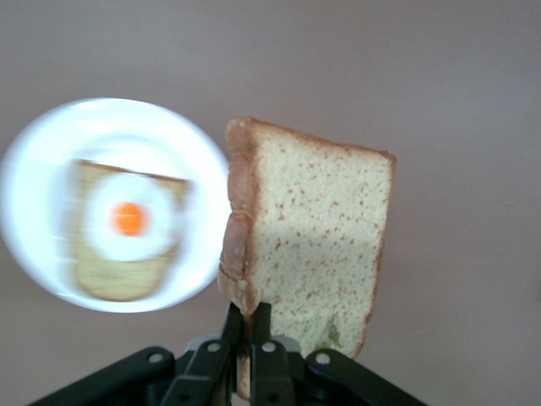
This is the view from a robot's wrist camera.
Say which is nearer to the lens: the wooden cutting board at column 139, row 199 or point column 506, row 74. Not in view.
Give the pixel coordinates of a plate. column 29, row 161
